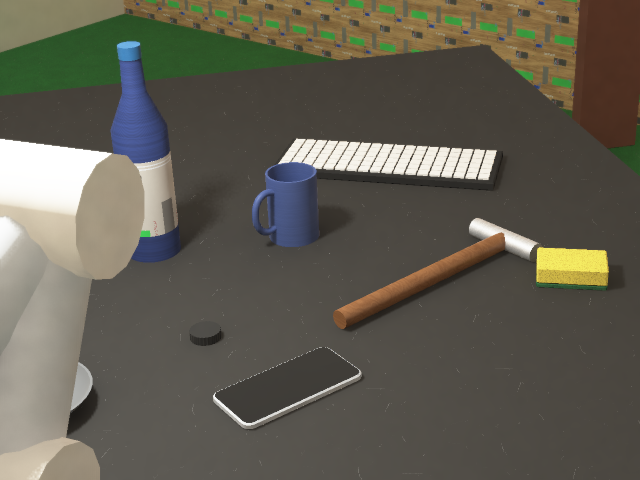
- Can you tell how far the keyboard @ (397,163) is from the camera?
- 176 centimetres
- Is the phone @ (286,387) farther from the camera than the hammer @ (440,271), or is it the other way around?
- the hammer
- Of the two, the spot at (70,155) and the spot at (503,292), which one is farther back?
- the spot at (503,292)
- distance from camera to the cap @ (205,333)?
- 133 centimetres
